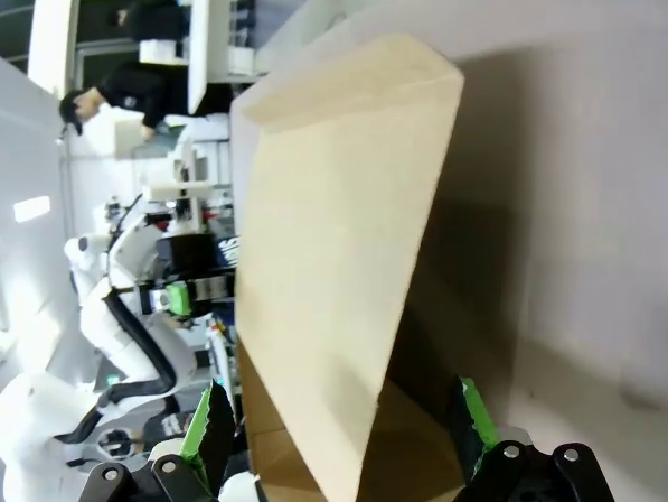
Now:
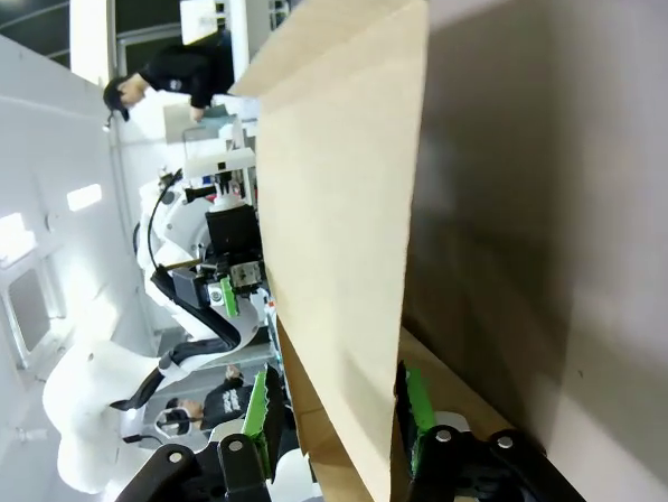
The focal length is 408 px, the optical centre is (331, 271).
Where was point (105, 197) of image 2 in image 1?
[53, 210]
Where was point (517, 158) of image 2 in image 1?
[471, 190]
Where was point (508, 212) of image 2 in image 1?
[461, 238]
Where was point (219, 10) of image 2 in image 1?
[183, 31]
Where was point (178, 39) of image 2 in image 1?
[135, 55]
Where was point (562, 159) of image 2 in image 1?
[513, 192]
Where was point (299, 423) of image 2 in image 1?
[252, 443]
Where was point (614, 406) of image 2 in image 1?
[561, 412]
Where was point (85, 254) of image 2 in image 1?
[29, 268]
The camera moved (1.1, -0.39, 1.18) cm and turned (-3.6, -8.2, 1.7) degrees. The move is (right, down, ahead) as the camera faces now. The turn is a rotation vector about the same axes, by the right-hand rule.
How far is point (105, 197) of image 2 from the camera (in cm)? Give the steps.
In image 1: (53, 210)
Lens distortion: too large to triangulate
Depth by eye ≈ 450.3 cm
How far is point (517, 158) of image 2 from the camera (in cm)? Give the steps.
In image 1: (471, 190)
Lens distortion: too large to triangulate
Depth by eye ≈ 16.1 cm
